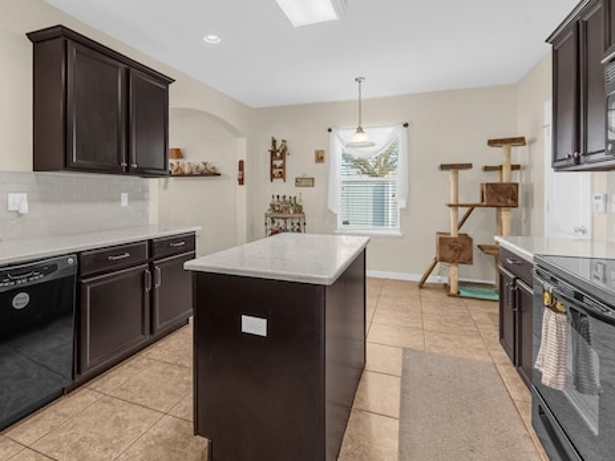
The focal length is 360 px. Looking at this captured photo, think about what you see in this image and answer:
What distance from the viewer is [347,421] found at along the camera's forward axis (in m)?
2.07

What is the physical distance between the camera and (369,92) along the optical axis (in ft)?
16.6

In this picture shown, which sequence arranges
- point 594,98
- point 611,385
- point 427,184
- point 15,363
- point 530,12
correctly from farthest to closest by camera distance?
point 427,184 → point 530,12 → point 594,98 → point 15,363 → point 611,385

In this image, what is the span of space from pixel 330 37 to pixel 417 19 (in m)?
0.75

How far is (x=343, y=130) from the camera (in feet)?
18.0

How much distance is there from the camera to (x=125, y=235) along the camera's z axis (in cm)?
258

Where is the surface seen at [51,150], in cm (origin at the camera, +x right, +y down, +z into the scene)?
(-181, -56, 228)

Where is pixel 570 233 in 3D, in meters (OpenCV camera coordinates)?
(2.28, 0.01, 3.48)

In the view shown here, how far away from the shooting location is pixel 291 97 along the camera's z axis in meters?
5.27

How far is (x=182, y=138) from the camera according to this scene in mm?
5962

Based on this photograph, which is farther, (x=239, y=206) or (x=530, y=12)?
(x=239, y=206)

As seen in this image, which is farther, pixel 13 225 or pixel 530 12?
pixel 530 12

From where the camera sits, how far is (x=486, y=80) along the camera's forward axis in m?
4.71

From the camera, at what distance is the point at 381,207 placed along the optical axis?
5.53 meters

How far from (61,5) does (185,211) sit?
12.7 feet

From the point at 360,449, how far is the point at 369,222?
395cm

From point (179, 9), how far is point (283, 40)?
102cm

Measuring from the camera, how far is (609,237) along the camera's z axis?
2822mm

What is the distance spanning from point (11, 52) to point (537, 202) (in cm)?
511

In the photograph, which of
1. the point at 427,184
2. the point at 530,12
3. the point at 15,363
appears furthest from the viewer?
the point at 427,184

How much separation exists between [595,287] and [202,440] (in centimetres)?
185

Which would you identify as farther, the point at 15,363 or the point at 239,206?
the point at 239,206

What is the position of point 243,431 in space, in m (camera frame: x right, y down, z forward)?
(-0.30, 0.90, 1.62)
